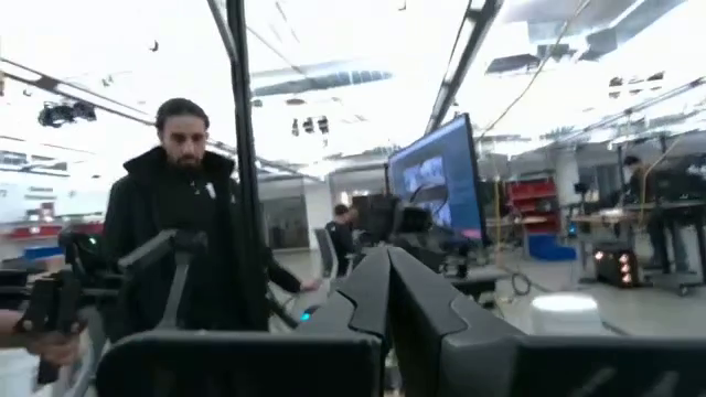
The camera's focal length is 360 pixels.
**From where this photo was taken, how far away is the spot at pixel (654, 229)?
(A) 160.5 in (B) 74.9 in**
(A)

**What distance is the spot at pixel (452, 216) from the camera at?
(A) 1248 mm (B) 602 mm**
(A)

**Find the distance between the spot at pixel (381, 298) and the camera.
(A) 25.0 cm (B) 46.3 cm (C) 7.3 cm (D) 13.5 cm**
(C)

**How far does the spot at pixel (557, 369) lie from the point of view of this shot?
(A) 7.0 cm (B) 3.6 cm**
(B)

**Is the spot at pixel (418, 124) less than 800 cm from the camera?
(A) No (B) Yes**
(B)

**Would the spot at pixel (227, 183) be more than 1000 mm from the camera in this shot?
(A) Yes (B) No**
(A)

